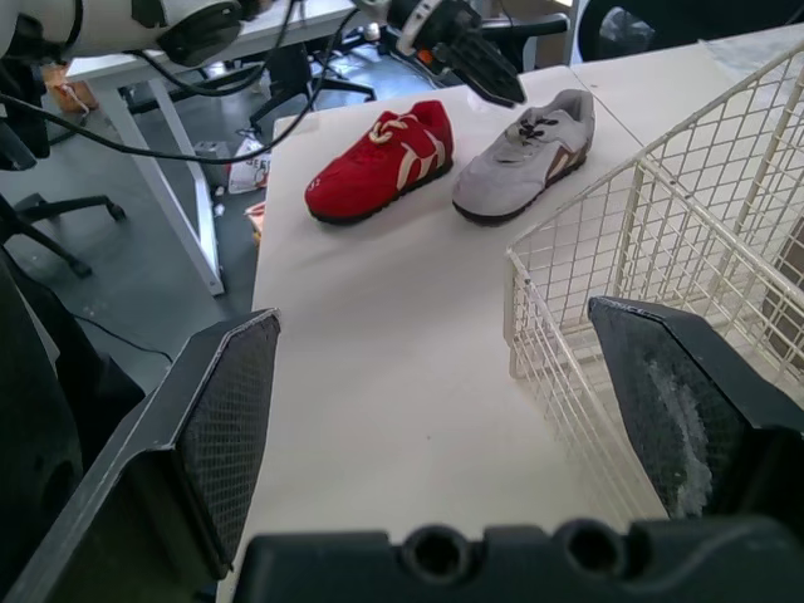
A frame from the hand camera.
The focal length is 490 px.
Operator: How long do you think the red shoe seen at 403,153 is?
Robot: 0.157 meters
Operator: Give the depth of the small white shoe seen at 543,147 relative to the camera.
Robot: 0.435 meters
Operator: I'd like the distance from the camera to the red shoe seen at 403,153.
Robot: 0.455 meters
